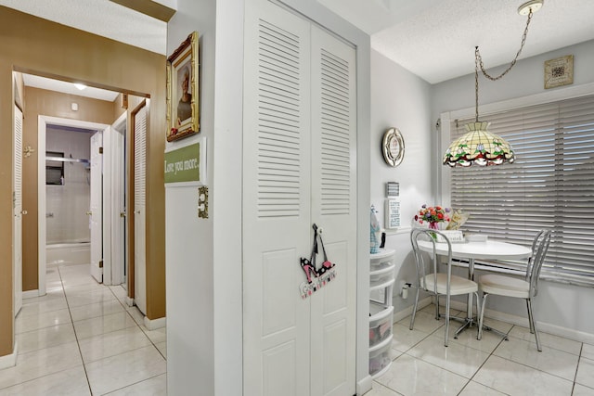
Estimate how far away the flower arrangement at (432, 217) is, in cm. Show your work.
Opposite edges: (416, 212), (450, 221)
Actual span ≈ 36.4 cm
Span in the image = √((450 − 416)² + (221 − 212)²) = 35 px
Focal length ≈ 300 px
Depth = focal length × actual span / span in the image = 300 × 36.4 / 35 = 312.0 cm
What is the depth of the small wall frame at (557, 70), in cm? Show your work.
Opposite edges: (558, 57), (558, 87)
Actual span ≈ 29.1 cm
Span in the image = 87 − 57 = 30 px
Depth = focal length × actual span / span in the image = 300 × 29.1 / 30 = 291.0 cm
